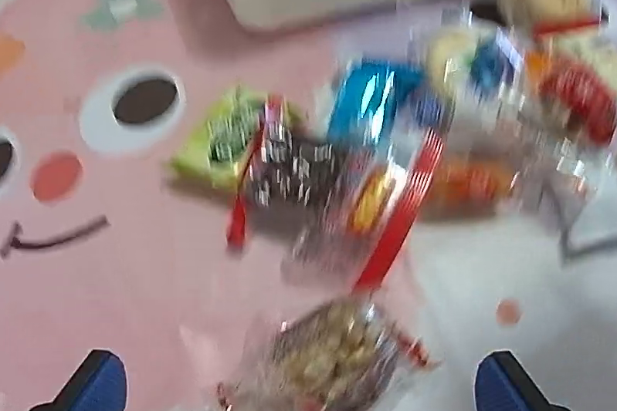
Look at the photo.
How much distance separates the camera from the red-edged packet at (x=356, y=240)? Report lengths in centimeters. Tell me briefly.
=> About 21.2 cm.
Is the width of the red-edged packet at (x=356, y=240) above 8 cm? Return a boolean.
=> false
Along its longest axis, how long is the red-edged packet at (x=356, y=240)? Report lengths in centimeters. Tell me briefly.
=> Somewhere around 7.6 cm.
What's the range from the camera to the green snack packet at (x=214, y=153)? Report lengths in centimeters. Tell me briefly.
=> Approximately 22.7 cm.
